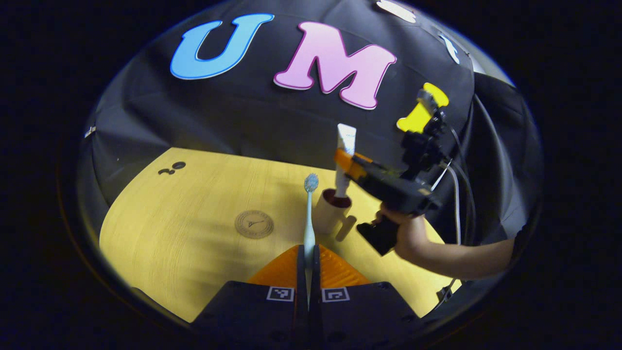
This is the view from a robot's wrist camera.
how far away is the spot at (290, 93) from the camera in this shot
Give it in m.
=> 0.409 metres
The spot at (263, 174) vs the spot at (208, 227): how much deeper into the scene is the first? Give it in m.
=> 0.262 metres
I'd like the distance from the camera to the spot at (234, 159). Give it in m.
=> 0.563 metres
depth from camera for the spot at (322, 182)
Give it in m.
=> 0.585 metres
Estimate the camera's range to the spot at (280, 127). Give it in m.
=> 0.499 metres
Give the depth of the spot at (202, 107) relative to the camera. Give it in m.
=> 0.372 metres
